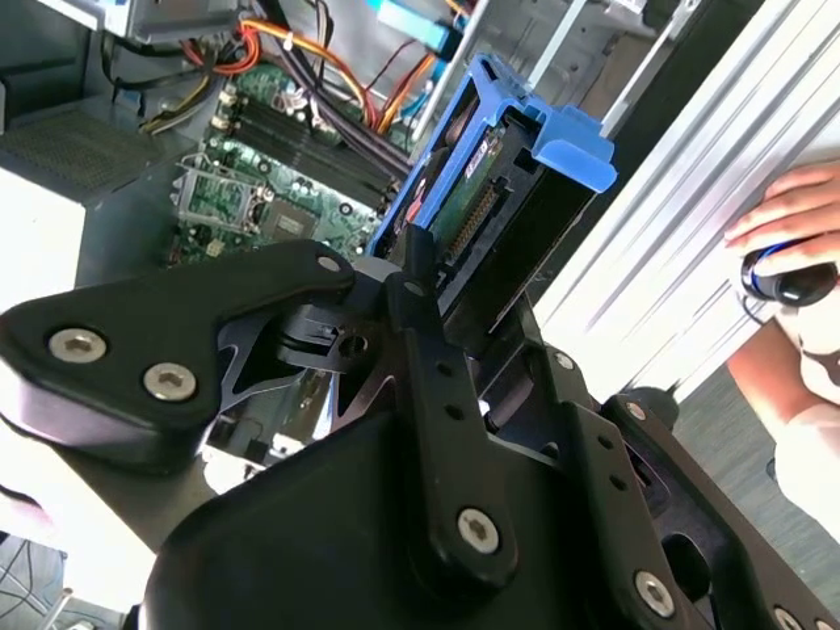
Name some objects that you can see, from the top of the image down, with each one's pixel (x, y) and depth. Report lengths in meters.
- green circuit board: [473, 196], 0.135 m
- green circuit board: [250, 200], 0.437 m

